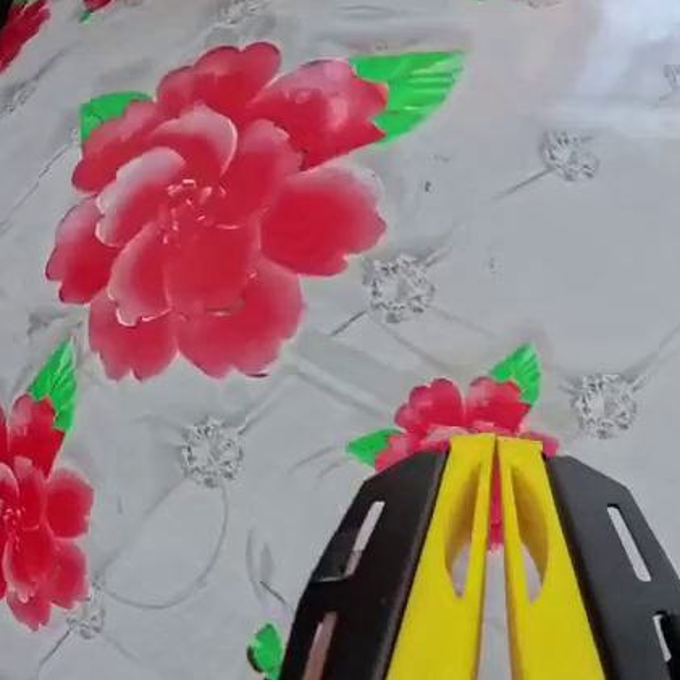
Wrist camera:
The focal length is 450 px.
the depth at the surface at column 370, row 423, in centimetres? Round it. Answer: 21 centimetres
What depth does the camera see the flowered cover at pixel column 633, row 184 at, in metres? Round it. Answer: 0.21 metres
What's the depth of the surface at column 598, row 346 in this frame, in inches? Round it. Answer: 7 inches
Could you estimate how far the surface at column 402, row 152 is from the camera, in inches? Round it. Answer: 9 inches
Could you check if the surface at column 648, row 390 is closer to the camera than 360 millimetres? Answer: Yes
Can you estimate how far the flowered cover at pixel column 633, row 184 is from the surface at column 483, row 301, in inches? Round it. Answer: 4 inches
